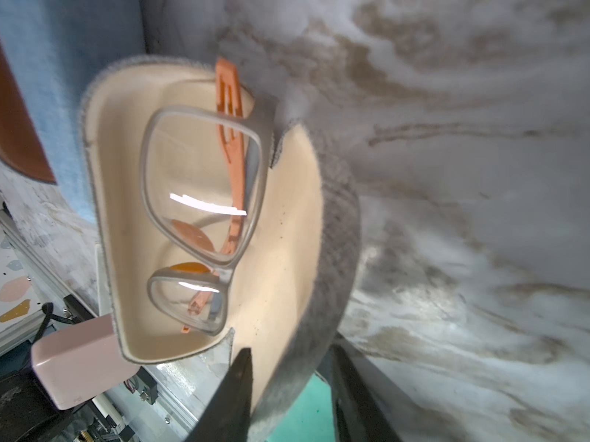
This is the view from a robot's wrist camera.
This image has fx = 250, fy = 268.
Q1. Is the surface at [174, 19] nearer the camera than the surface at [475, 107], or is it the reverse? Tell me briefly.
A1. the surface at [475, 107]

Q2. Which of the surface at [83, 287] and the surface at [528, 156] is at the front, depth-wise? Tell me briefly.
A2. the surface at [528, 156]

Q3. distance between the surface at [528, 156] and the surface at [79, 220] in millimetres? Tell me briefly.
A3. Around 325 mm.

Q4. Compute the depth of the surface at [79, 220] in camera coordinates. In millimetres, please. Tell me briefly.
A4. Estimated at 241 mm.

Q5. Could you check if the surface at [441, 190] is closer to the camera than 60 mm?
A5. no

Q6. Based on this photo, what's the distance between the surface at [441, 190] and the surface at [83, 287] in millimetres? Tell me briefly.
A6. Looks like 435 mm.

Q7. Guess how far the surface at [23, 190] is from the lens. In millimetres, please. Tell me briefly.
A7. 297 mm from the camera.

